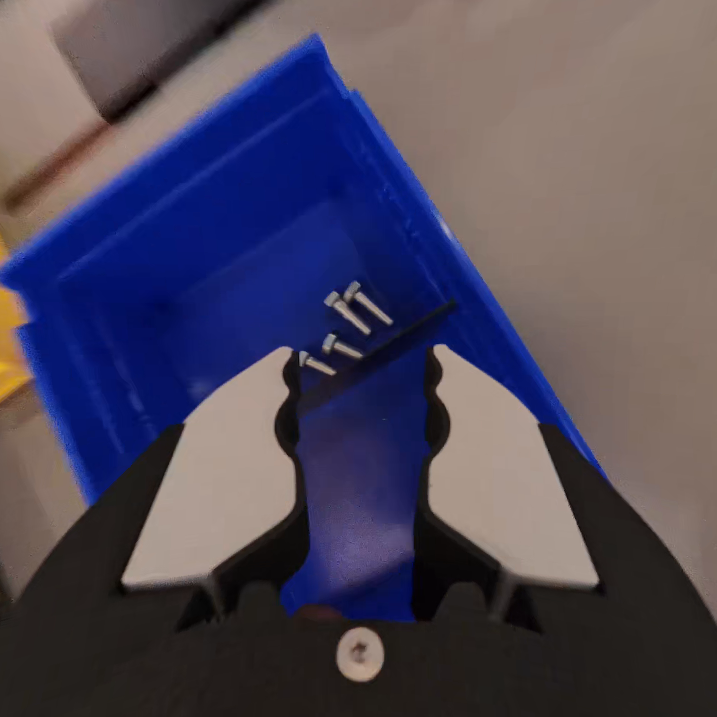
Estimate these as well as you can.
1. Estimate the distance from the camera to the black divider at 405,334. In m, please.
approximately 0.201 m
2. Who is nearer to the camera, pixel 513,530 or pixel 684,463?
pixel 513,530
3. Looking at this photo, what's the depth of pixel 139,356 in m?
approximately 0.276 m
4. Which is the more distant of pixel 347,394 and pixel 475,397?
pixel 347,394
